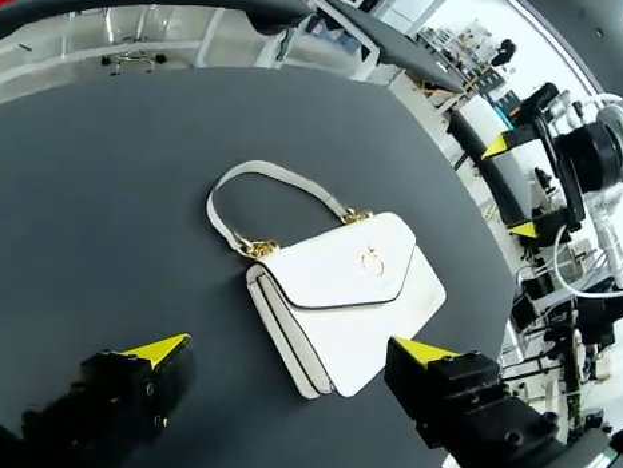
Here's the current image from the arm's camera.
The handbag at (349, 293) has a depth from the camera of 23.3cm.
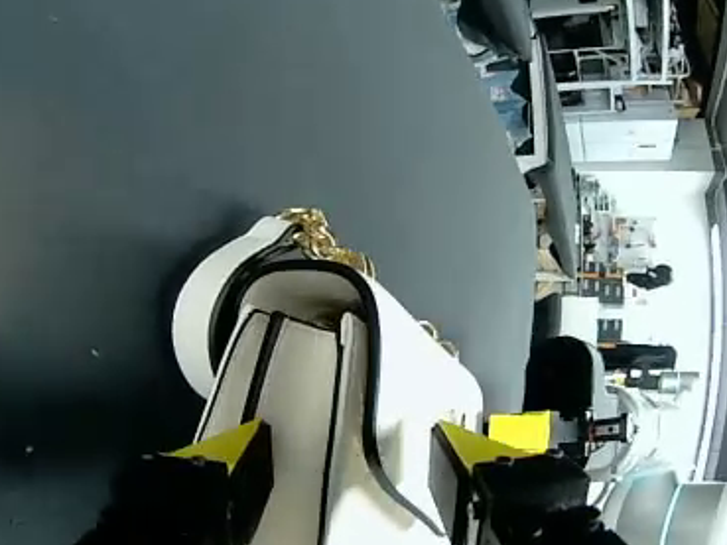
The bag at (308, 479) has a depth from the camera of 10.0cm.
